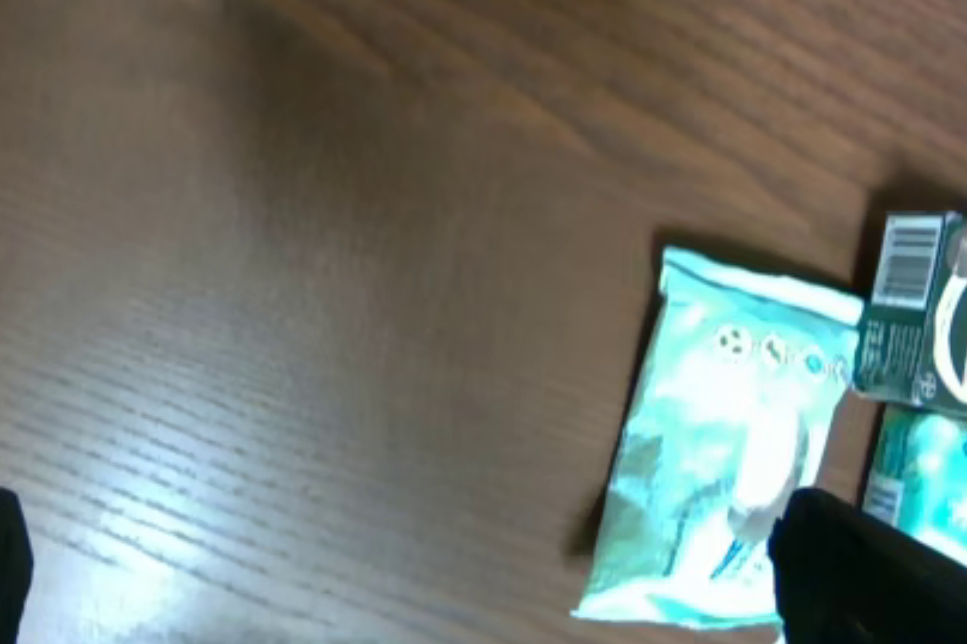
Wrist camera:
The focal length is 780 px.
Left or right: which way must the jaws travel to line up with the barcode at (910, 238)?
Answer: right
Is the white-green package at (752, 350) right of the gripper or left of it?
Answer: right
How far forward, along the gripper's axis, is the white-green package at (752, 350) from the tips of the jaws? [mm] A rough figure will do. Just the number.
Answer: 138
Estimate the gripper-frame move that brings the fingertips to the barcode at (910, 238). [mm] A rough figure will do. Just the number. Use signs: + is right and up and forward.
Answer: (174, -35, 165)
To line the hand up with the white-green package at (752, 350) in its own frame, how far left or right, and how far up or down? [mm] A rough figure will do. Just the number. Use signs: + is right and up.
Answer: (115, -62)
